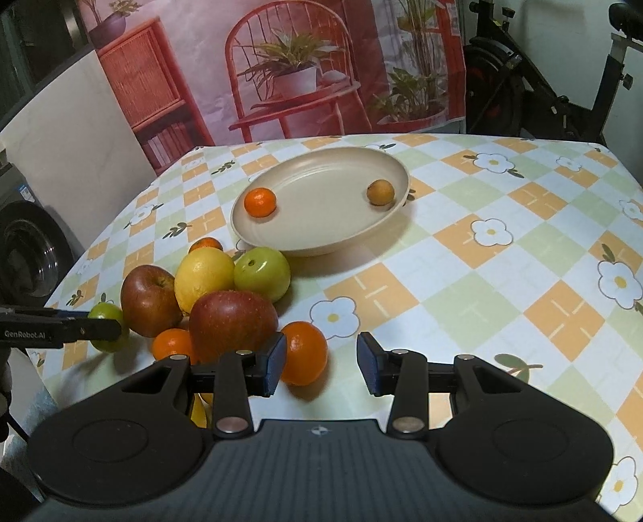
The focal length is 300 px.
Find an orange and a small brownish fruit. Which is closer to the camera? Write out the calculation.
Orange: pixel (304, 353), depth ≈ 17.7 cm
Small brownish fruit: pixel (380, 193), depth ≈ 28.8 cm
Depths: 17.7 < 28.8
Closer: orange
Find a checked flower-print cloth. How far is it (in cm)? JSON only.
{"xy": [502, 281], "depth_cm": 20.6}
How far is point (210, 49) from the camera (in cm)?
65.9
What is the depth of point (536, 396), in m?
0.056
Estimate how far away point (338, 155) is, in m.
0.374
